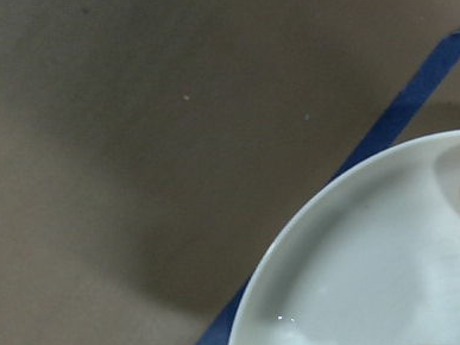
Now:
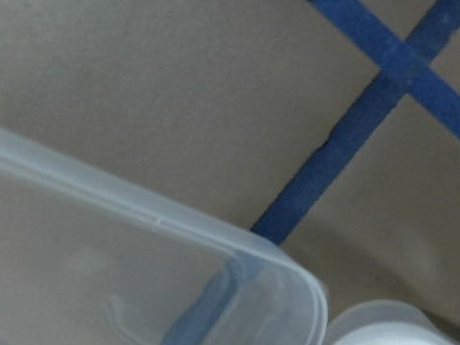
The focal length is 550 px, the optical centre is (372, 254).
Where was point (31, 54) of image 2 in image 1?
out of view
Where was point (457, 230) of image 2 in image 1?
out of view
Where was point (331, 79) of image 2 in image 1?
out of view
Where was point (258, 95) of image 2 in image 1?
out of view
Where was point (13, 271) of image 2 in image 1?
out of view
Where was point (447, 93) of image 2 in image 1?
out of view
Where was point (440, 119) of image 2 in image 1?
out of view
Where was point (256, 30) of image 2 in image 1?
out of view
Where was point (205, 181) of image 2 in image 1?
out of view
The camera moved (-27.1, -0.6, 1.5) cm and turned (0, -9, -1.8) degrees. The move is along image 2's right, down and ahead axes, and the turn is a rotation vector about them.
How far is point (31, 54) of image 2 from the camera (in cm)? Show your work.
In image 1: out of view, so can't triangulate
Estimated depth ≈ 15.6 cm
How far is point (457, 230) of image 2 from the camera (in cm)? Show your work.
In image 1: out of view, so can't triangulate
Estimated depth ≈ 17.5 cm
